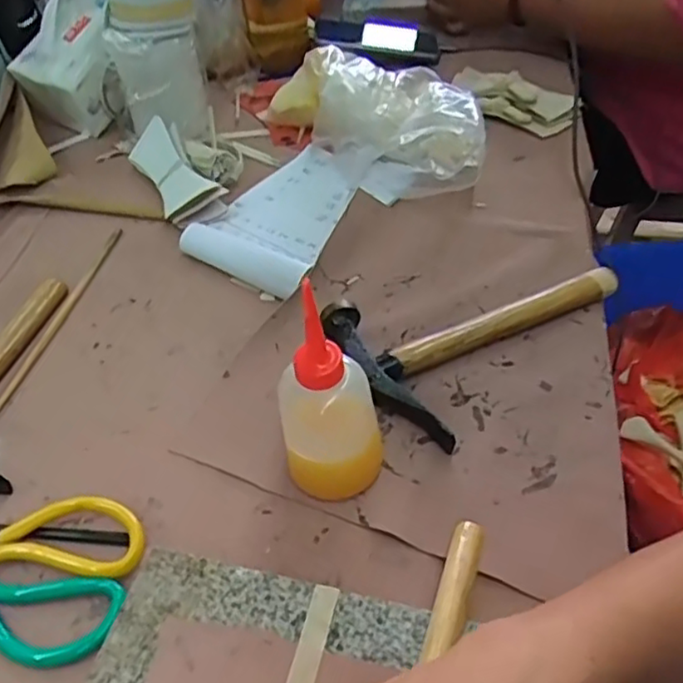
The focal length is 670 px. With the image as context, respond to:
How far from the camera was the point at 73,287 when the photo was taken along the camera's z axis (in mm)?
618

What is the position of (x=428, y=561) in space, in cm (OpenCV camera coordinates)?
(5.5, 13.9, 42.0)

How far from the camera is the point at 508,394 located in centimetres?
49.7

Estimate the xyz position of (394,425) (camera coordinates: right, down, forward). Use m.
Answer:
(0.039, 0.062, 0.492)

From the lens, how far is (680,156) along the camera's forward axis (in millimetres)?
944

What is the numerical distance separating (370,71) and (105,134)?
12.81 inches

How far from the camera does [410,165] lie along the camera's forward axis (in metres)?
0.682

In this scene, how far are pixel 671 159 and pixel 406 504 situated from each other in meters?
0.752

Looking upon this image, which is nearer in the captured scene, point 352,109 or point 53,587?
point 53,587

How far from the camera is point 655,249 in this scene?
879 mm

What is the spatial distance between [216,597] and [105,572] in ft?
0.269

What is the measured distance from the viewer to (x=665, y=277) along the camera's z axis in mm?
922

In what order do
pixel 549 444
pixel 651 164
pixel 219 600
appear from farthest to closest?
pixel 651 164
pixel 549 444
pixel 219 600

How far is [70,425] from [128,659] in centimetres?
20.5

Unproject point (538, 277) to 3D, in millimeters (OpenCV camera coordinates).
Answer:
(174, -56, 588)

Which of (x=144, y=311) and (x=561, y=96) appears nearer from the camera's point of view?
(x=144, y=311)

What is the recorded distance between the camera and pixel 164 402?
0.525 metres

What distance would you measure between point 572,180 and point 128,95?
0.489m

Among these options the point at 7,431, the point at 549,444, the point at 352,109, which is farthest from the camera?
the point at 352,109

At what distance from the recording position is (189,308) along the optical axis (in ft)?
1.952

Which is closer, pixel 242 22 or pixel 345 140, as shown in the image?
pixel 345 140

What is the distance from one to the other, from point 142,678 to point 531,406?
1.018 feet

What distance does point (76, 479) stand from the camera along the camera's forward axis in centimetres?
48.3
